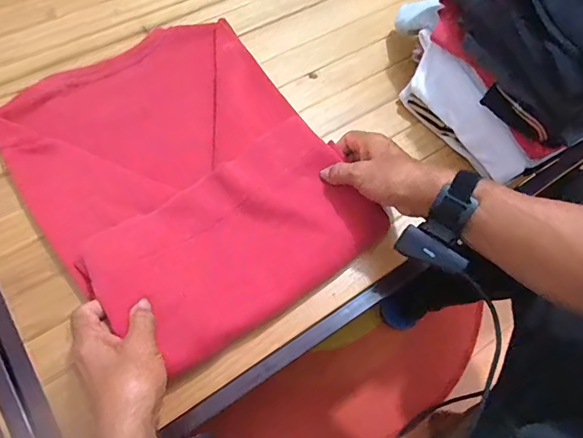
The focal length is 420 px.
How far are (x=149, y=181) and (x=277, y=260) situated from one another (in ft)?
0.596

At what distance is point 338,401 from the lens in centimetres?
77.5

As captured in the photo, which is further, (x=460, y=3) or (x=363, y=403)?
(x=363, y=403)

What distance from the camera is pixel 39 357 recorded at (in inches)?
16.90

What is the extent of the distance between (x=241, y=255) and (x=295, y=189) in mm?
99

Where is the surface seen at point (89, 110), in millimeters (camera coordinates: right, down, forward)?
(-258, -138, 546)

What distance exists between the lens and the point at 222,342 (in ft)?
1.429

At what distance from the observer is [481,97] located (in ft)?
1.688

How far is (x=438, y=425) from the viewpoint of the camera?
731 millimetres

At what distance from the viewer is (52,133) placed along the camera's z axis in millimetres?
524

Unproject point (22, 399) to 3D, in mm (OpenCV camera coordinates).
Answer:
(-269, 181, 426)

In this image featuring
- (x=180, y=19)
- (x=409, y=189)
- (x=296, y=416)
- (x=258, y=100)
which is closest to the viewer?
(x=409, y=189)

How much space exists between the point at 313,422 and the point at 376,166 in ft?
1.732

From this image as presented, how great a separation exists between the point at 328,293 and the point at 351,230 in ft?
0.253

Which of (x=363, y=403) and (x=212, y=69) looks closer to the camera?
(x=212, y=69)

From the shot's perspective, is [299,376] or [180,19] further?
[299,376]

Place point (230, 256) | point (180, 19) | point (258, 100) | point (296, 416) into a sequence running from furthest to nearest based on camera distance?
point (296, 416) > point (180, 19) > point (258, 100) > point (230, 256)

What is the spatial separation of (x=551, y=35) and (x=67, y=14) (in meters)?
0.626

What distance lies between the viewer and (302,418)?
75.0 centimetres

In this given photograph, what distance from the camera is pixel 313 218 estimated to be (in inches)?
18.84

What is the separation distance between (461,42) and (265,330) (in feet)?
1.328

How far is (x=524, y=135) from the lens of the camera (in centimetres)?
47.4

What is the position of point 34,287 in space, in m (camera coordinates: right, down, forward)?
(-0.280, 0.074, 0.465)
